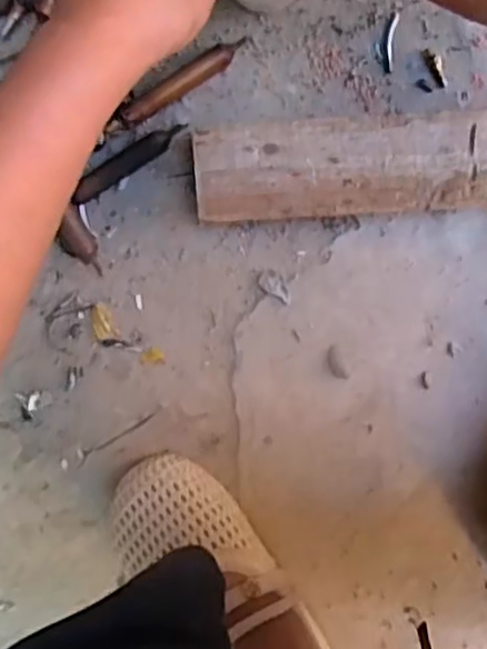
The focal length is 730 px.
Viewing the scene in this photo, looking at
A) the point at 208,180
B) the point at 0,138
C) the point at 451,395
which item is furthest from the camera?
the point at 451,395

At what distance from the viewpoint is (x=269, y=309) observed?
59.1 centimetres

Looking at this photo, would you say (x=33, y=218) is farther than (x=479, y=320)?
No

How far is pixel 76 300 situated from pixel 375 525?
0.308 m

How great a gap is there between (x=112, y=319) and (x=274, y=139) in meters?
0.201

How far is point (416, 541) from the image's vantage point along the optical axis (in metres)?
0.617

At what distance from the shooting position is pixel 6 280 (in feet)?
0.969

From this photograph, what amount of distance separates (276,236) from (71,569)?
0.331 metres

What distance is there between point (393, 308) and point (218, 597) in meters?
0.260

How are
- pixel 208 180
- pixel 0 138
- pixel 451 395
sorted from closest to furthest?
pixel 0 138, pixel 208 180, pixel 451 395

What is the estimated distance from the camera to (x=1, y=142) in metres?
0.294

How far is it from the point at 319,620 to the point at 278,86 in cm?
43.9

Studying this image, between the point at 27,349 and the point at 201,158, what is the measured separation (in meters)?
0.224

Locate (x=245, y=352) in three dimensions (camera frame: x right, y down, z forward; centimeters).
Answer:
(0.1, 2.2, 59.9)

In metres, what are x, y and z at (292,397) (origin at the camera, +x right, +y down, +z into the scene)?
(0.040, 0.058, 0.599)

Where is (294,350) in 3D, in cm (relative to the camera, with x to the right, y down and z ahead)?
(4.1, 2.0, 59.2)

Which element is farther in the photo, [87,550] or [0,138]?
[87,550]

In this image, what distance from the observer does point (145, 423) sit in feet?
2.018

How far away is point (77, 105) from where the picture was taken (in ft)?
0.999

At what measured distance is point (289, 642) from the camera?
0.545 m

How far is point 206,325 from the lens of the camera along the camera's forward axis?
599 millimetres

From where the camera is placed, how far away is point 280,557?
621 mm

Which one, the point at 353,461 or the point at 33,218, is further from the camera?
the point at 353,461
